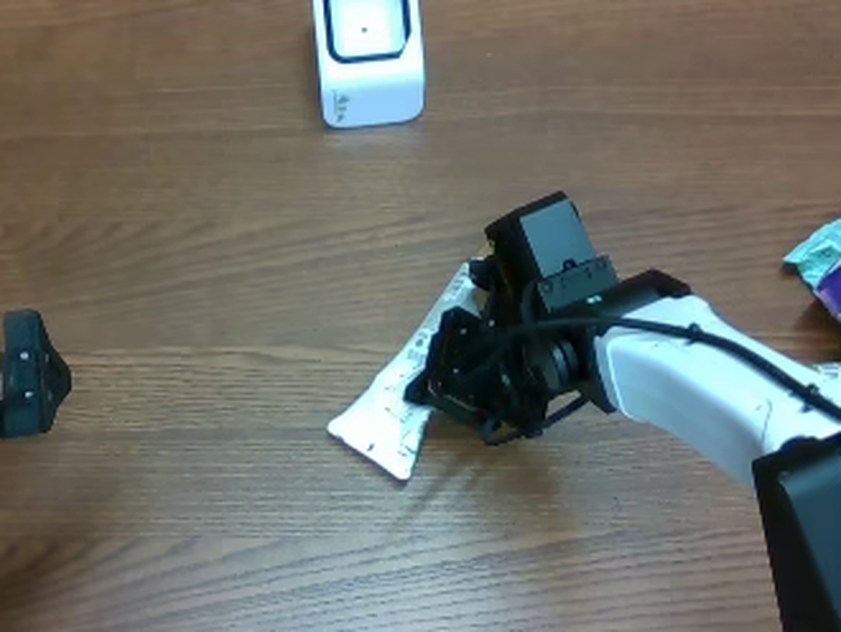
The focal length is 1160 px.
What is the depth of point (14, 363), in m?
0.614
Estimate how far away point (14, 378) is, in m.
0.613
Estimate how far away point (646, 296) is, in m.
0.670
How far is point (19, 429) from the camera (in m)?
0.611
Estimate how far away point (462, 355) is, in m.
0.829
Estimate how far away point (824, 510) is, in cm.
47.0
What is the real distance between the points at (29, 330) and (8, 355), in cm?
1.7
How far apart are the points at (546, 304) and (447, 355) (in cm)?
10.8
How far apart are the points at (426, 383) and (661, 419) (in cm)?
22.3
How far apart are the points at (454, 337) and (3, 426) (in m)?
0.348
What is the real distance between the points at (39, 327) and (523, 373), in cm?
33.4
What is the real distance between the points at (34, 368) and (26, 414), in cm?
2.4
